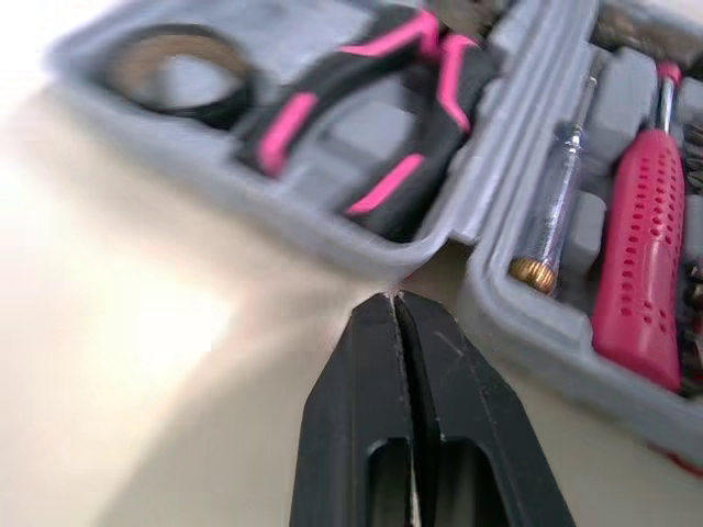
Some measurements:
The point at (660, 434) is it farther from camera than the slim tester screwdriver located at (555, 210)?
no
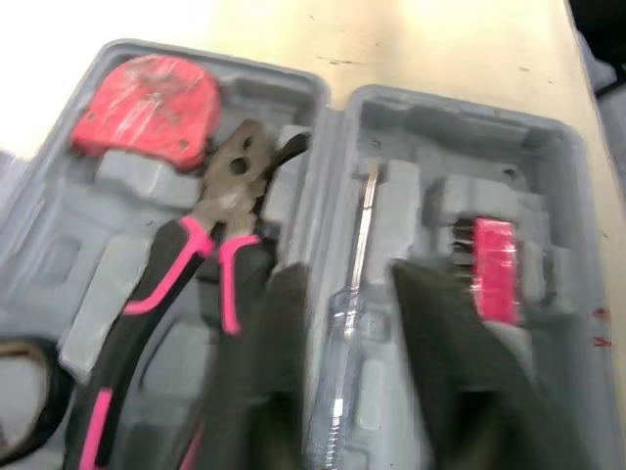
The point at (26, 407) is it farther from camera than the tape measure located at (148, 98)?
no
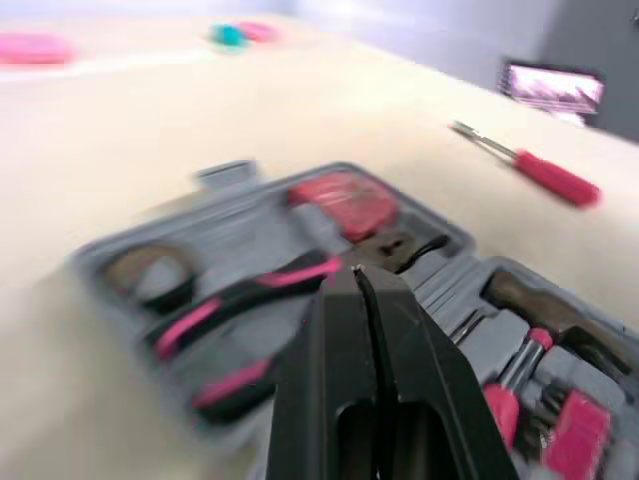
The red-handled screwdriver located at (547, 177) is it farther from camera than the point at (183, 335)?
yes
